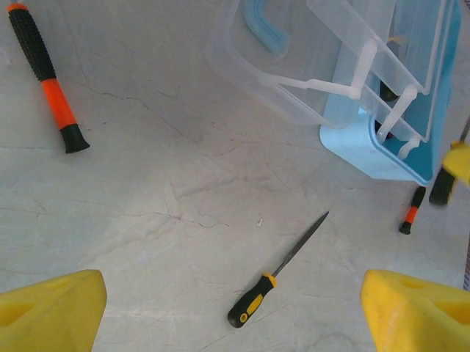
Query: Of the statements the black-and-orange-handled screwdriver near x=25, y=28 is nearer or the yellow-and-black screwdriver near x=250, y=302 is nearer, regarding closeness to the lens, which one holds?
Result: the black-and-orange-handled screwdriver is nearer
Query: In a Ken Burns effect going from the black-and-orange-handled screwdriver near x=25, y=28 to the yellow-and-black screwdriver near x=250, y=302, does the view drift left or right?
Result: right
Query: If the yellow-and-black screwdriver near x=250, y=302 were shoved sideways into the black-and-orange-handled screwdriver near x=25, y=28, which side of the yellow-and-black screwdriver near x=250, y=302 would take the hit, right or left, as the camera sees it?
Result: left
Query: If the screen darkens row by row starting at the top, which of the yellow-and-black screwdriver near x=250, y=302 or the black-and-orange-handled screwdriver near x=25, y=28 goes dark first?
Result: the black-and-orange-handled screwdriver
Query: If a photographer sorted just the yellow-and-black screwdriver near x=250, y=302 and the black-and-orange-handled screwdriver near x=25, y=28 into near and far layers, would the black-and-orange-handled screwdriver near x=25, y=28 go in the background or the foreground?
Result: the foreground
